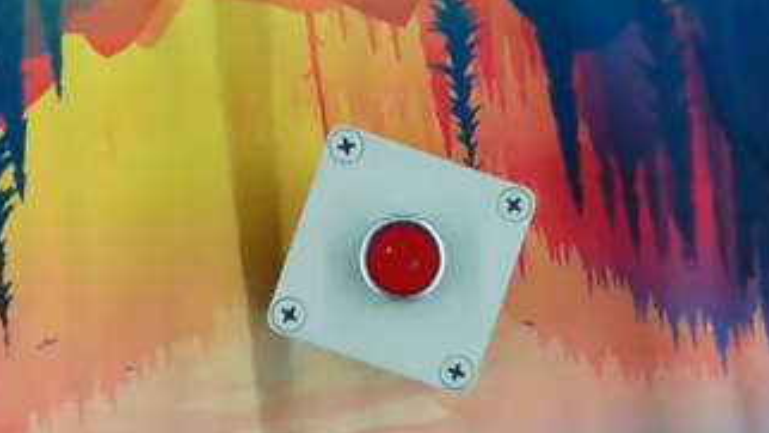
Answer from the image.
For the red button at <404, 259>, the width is 26 mm.
